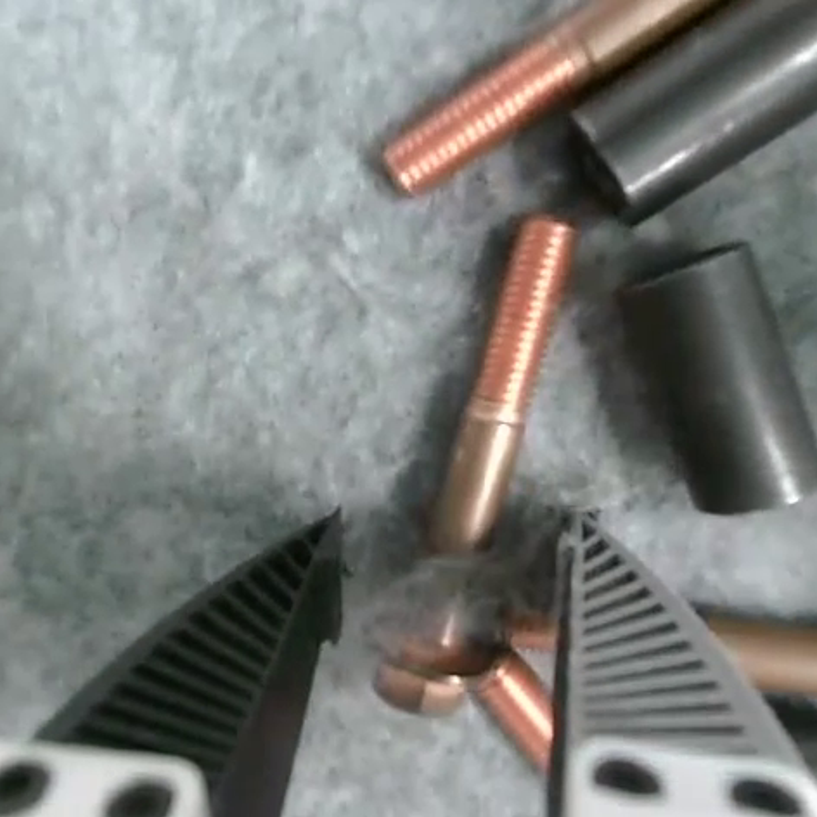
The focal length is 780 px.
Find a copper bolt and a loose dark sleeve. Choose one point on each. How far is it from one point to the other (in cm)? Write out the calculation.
Copper bolt: pixel (485, 435), depth ≈ 11.3 cm
Loose dark sleeve: pixel (719, 381), depth ≈ 10.2 cm
Gap across the image ≈ 3.0 cm
Depth gap = 11.3 − 10.2 = 1.1 cm
Straight-line distance = √(gap across the image² + depth gap²) = √(3.0² + 1.1²) = 3.2 cm
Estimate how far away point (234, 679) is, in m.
0.093
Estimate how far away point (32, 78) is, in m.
0.117
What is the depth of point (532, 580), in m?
0.124
